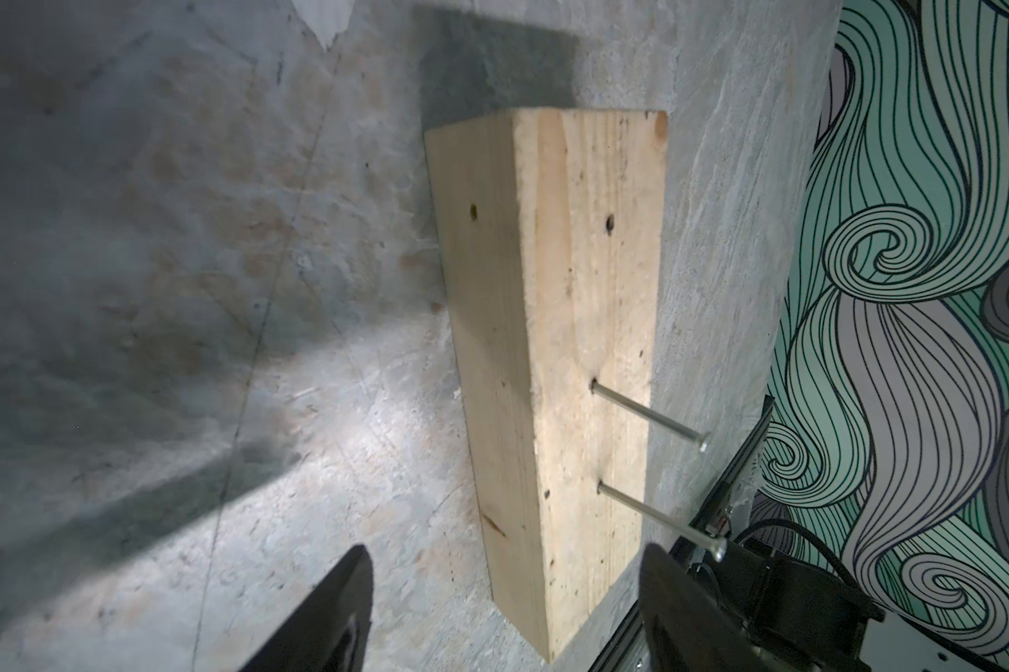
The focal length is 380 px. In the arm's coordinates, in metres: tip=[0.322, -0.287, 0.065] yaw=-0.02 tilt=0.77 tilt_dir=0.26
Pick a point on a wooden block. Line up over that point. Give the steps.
Wooden block: pixel (547, 184)
Spot straight below the gripper: (396, 462)
Error right in the picture ≈ 0.029 m
Error up in the picture ≈ 0.086 m
Picture right, in the arm's axes = (cos(yaw), sin(yaw)) = (cos(-0.02), sin(-0.02)) = (1.000, -0.020)
Picture up, in the arm's axes = (-sin(yaw), cos(yaw)) = (0.020, 1.000)
Move = error right · picture right + error up · picture up = 0.029 · (1.000, -0.020) + 0.086 · (0.020, 1.000) = (0.031, 0.085) m
Target = tip + move = (0.322, -0.287) + (0.031, 0.085) = (0.353, -0.202) m
Length of the move = √(0.031² + 0.085²) = 0.090 m
Already lined up (within 0.02 m)? 0.090 ≥ 0.02, so no
